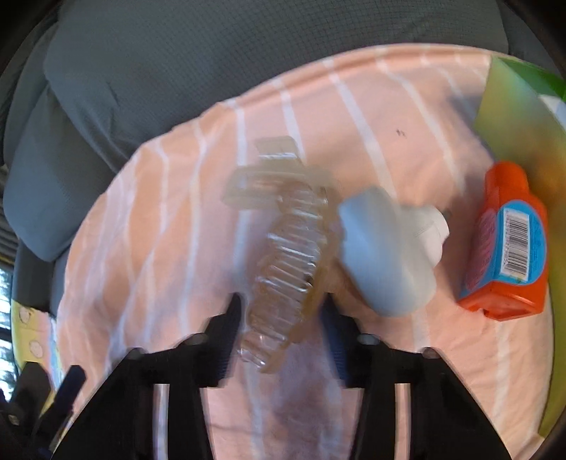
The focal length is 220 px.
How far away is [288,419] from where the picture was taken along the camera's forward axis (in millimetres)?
135

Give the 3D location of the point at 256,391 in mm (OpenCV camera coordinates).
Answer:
(-21, 127, 153)

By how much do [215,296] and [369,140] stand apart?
191mm

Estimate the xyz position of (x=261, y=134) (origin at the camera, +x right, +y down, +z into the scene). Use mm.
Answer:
(-21, -112, 210)

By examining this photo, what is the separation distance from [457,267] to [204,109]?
283 millimetres

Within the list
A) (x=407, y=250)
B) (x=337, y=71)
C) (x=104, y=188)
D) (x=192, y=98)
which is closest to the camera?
(x=407, y=250)

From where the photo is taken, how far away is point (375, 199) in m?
0.11

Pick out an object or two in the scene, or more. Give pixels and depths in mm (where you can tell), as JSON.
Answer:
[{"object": "peach striped cloth", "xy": [170, 226]}, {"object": "smooth pale-blue plug", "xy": [386, 251], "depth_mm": 103}]

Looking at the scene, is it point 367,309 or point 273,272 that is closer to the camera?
point 273,272

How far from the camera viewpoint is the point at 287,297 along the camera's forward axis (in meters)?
0.11

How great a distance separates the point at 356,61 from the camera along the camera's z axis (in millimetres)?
155

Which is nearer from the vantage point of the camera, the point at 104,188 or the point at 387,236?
the point at 387,236

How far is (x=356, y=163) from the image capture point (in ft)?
0.53

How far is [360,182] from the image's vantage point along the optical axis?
0.16 m

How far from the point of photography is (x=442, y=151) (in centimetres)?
12.7

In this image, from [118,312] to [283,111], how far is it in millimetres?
325

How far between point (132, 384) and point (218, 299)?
134 mm

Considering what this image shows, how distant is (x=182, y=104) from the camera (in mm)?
197
